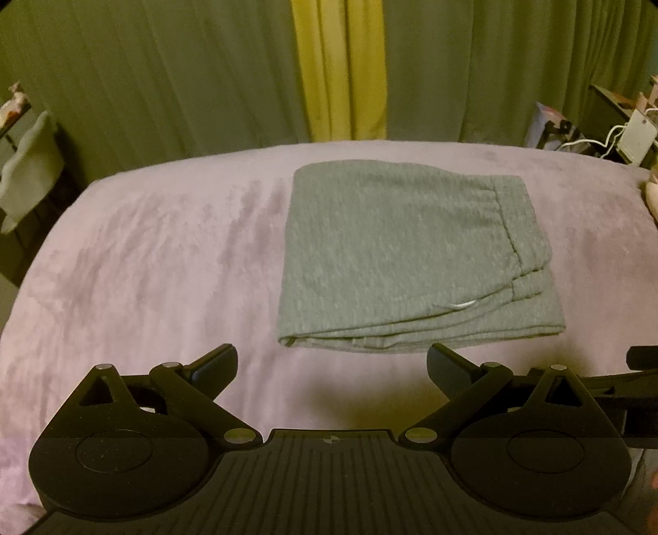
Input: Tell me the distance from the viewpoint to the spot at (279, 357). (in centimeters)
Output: 33.8 cm
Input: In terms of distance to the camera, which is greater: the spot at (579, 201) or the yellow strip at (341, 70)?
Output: the yellow strip at (341, 70)
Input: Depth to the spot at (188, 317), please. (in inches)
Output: 14.6 in
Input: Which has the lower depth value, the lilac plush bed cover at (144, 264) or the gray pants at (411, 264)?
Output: the gray pants
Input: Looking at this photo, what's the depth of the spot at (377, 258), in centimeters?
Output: 34.6 cm
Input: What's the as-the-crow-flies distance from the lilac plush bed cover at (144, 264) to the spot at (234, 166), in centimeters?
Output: 25.8 cm
